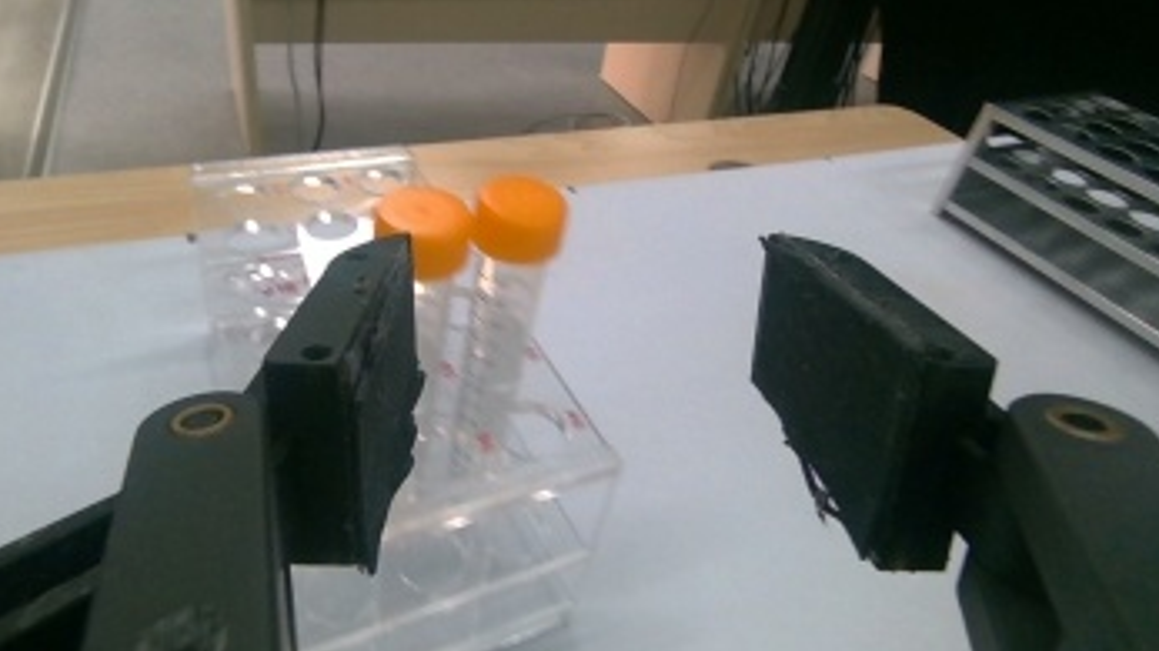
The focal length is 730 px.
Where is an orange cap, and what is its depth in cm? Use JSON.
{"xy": [522, 208], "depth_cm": 15.8}
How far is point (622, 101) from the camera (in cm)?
226.2
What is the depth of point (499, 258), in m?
0.16
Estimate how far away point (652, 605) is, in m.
0.22
